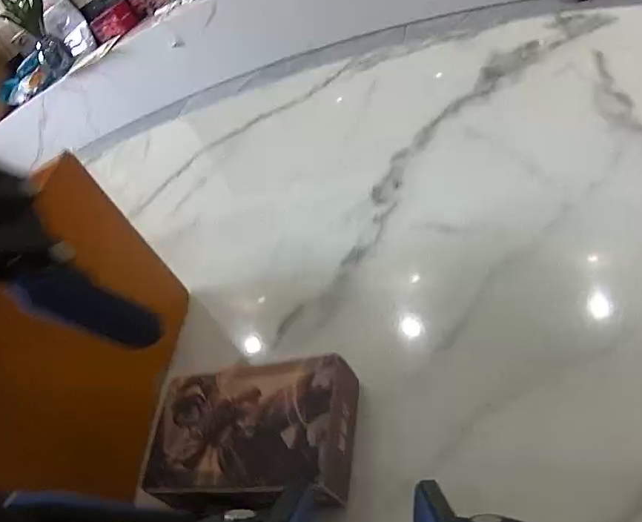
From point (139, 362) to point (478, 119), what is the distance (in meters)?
0.24

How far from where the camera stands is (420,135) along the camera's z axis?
338mm

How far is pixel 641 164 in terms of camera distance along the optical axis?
24.6 cm

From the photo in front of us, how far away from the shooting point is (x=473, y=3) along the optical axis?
143.9cm

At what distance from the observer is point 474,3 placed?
1438mm

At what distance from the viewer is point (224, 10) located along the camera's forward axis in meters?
1.61

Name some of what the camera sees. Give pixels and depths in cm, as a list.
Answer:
- orange storage box (55,352): 21.8 cm
- marble table (559,196): 25.4 cm

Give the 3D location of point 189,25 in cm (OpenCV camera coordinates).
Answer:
(-43.0, -77.8, 166.8)

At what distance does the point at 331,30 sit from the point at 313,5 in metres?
0.10

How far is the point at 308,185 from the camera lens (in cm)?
35.0

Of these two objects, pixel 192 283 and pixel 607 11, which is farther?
pixel 607 11

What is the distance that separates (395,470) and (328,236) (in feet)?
0.48

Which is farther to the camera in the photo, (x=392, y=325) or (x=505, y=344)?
(x=392, y=325)

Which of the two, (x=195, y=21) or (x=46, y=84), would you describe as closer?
(x=195, y=21)

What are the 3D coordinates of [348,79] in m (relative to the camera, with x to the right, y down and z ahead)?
(0.020, -0.149, 0.439)

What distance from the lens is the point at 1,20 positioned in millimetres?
1959

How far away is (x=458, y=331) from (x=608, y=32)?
28.6 centimetres

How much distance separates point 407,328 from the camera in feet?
0.78
